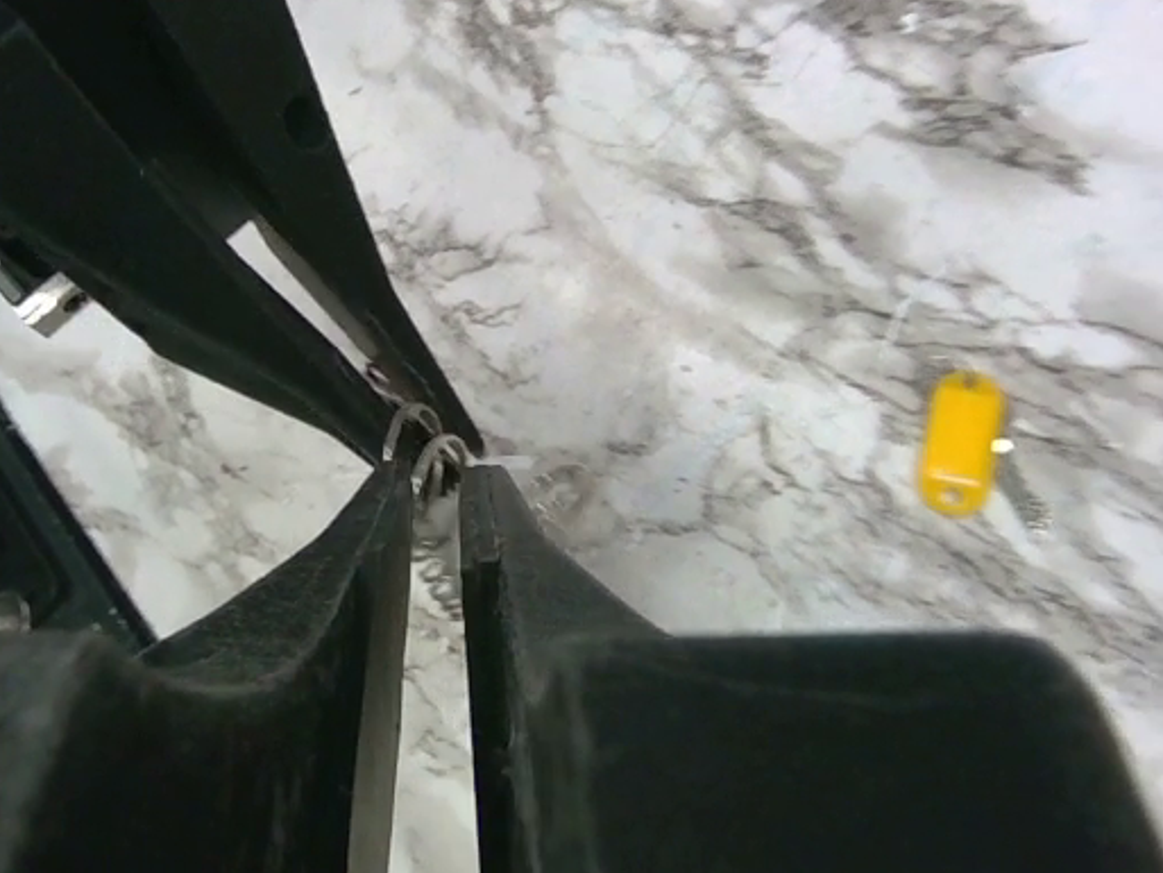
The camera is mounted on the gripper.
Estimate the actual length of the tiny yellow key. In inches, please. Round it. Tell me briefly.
About 2 in, I think.
